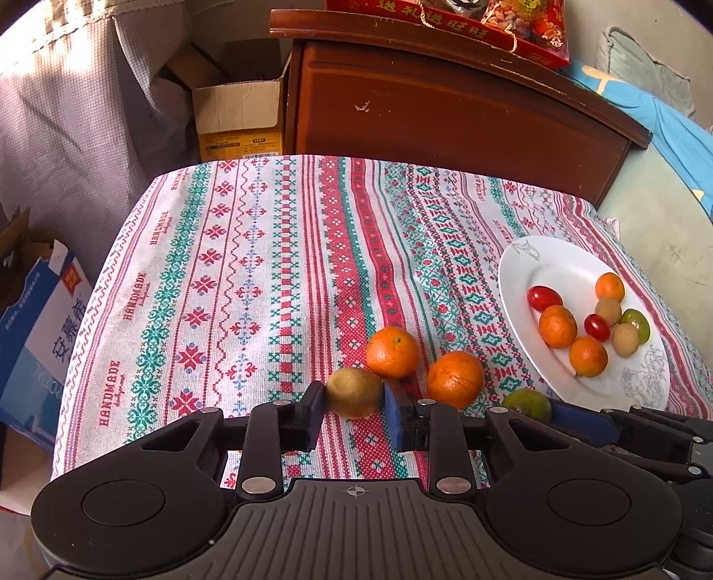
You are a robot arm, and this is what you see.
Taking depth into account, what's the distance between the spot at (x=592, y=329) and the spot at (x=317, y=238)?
Best guess: 233 millimetres.

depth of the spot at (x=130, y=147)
About 308 millimetres from the camera.

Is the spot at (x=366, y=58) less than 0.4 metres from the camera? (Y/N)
Y.

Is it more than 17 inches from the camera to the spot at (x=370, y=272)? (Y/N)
N.

